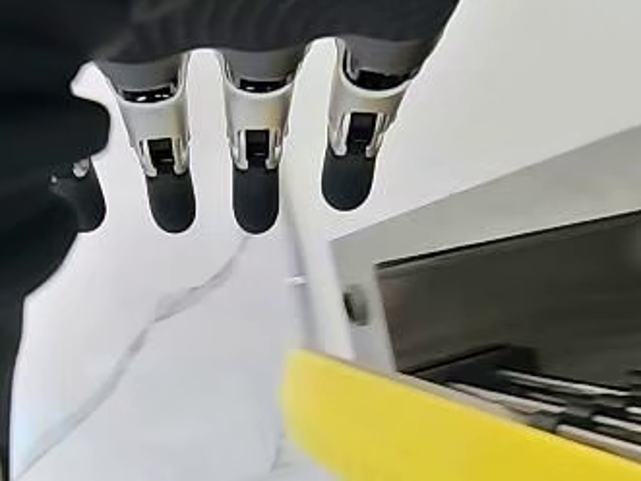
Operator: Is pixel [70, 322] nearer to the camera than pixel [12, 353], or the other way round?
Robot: pixel [12, 353]
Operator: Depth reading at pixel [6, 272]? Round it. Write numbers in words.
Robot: six centimetres
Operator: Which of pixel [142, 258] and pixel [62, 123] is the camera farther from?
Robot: pixel [142, 258]
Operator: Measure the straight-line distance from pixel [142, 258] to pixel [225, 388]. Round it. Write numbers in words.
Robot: fourteen centimetres
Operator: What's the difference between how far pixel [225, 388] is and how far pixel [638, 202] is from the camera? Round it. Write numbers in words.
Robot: thirty centimetres
